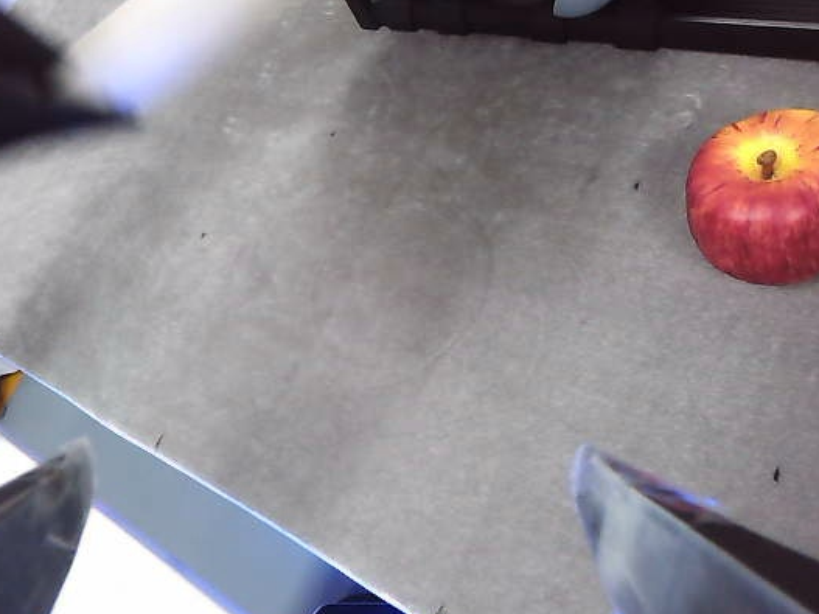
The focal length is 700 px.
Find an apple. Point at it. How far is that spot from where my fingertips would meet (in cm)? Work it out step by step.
Where the fingertips would meet: pixel (338, 465), depth ~ 13.4 cm
Apple: pixel (756, 176), depth ~ 29.6 cm
Forward = object depth - fingertip depth = 29.6 - 13.4 = 16.2 cm
Right of the fingertips ~ 17.5 cm
Down from the fingertips ~ -9.1 cm
Distance = sqrt(forward**2 + right**2 + down**2) = sqrt(16.2**2 + 17.5**2 + (-9.1)**2) = 25.5 cm
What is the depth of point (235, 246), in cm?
50.8
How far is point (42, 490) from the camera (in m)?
0.110
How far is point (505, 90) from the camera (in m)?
0.449
